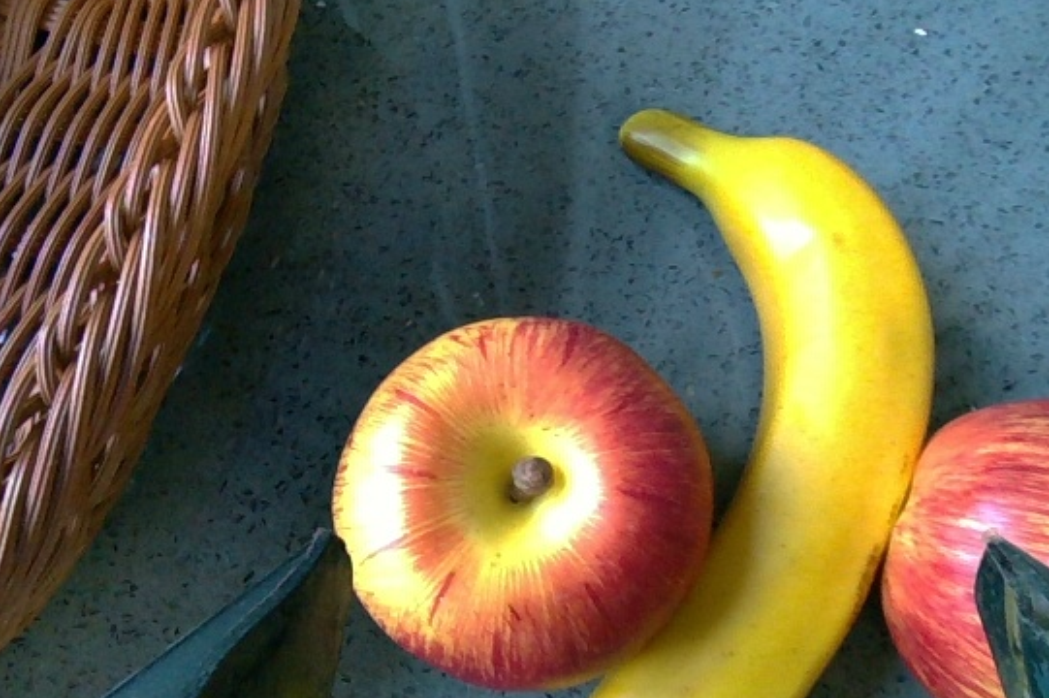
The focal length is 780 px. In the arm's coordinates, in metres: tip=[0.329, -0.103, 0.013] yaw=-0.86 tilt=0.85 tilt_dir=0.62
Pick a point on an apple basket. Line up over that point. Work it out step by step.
Apple basket: pixel (128, 43)
Spot straight below the gripper: (618, 579)
Error right in the image ≈ -0.126 m
Error up in the image ≈ 0.143 m
Image right, in the arm's axes = (cos(yaw), sin(yaw)) = (cos(-0.86), sin(-0.86)) = (0.652, -0.758)
Image up, in the arm's axes = (-sin(yaw), cos(yaw)) = (0.758, 0.652)
Move = error right × image right + error up × image up = -0.126 × (0.652, -0.758) + 0.143 × (0.758, 0.652) = (0.026, 0.189) m
Goal = tip + move = (0.329, -0.103) + (0.026, 0.189) = (0.355, 0.086) m
Length of the move = √(0.026² + 0.189²) = 0.191 m
Lined up before moving (within 0.02 m)? 0.191 ≥ 0.02, so no
